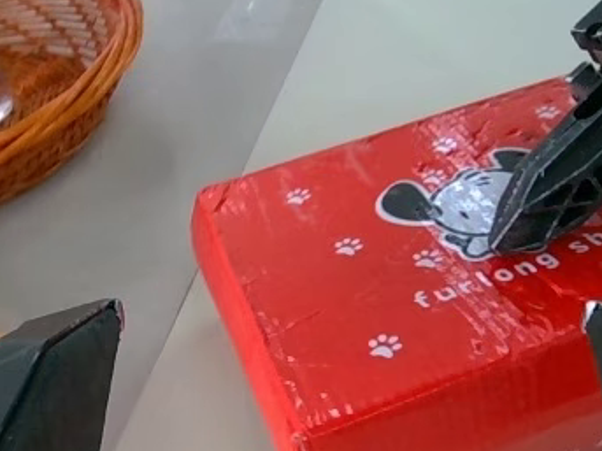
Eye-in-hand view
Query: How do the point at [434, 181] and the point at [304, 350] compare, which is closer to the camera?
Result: point at [304, 350]
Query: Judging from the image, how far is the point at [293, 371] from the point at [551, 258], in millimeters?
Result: 92
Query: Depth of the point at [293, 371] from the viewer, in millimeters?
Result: 206
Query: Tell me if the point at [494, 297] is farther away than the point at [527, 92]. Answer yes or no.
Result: No
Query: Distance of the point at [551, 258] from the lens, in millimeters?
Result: 225
